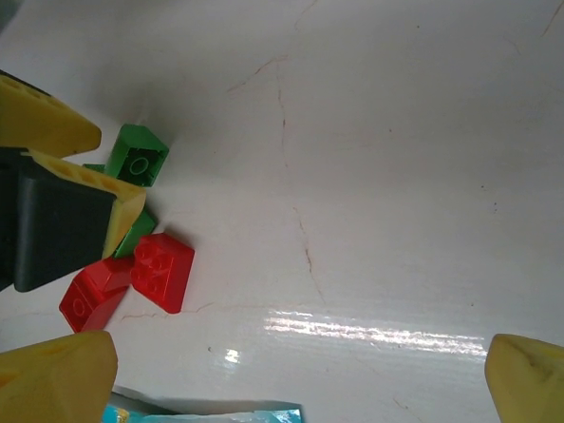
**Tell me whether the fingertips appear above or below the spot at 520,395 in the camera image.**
Above.

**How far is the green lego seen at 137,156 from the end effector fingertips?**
~0.190m.

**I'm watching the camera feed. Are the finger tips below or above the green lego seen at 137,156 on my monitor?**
Below.

